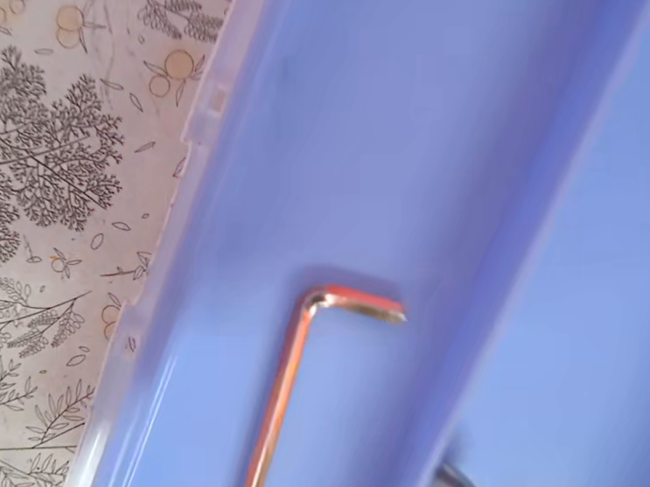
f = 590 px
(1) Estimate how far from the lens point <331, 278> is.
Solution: Around 13.3 cm.
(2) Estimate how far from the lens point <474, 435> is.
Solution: Around 13.6 cm.
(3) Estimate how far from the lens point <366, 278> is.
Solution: Around 13.4 cm.
